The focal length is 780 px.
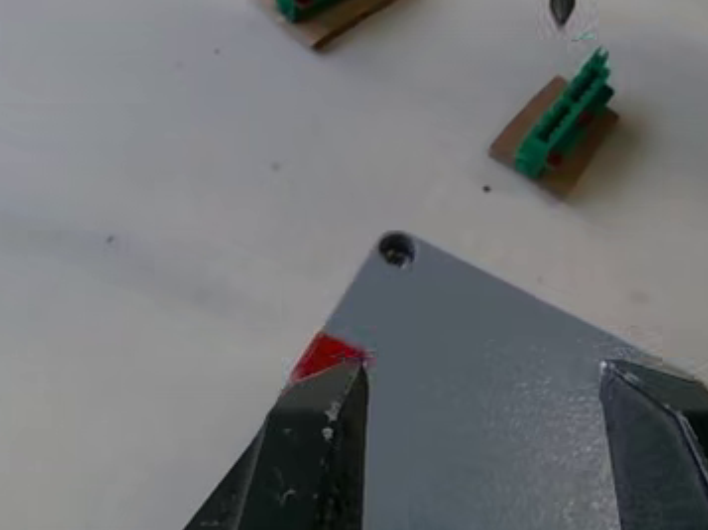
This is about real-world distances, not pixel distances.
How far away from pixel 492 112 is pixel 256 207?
0.280 ft

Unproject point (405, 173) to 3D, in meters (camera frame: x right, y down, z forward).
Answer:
(0.016, -0.027, 0.237)

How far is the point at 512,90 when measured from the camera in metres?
0.261

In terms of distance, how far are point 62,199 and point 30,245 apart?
0.053 ft

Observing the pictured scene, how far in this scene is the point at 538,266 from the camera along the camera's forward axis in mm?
224

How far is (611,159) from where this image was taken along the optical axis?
0.821ft

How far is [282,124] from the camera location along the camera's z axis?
24.2 cm

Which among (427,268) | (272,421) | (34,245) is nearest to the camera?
(272,421)

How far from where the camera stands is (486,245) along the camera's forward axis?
226 millimetres

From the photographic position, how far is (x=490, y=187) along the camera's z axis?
0.238 metres

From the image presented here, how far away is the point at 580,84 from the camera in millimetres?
244

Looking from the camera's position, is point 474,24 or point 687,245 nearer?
point 687,245

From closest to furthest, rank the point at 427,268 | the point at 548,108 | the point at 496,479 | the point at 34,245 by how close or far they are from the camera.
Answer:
1. the point at 496,479
2. the point at 427,268
3. the point at 34,245
4. the point at 548,108

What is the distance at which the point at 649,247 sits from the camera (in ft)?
0.764

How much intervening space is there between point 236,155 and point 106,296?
5.8 centimetres

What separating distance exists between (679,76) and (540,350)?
17.4 centimetres

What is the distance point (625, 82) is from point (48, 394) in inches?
8.23

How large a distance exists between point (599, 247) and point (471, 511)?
126 mm

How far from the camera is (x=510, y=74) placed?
0.265m

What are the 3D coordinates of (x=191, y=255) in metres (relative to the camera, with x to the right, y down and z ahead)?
(-0.043, -0.002, 0.212)

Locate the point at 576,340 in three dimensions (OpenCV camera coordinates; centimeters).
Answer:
(4.3, 1.5, 14.7)

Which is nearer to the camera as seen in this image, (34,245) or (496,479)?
(496,479)

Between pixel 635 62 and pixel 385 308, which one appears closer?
pixel 385 308
